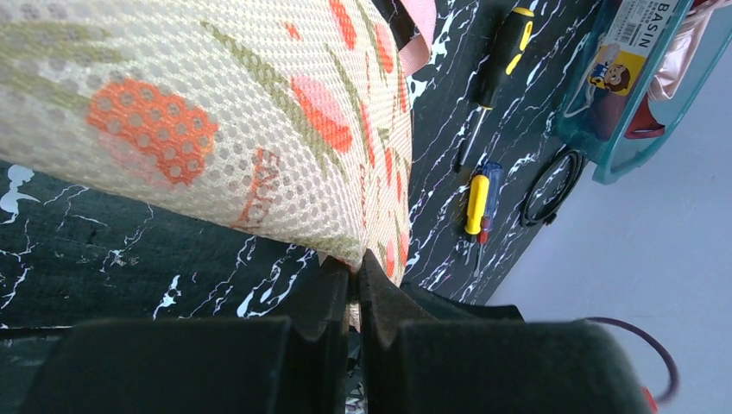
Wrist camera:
Operator: Determine the left-right offset of the pink strap @ <415, 53> from the fingertips. Use cm.
Robot: right: 4.2
Operator: Straight-line distance, gripper fingertips to the bag @ <217, 109> in cm? Digits only.
Robot: 8.0
Operator: How far past the fingertips, in the pointing direction, is the pink strap @ <415, 53> in cm? Digits only.
Robot: 16.8
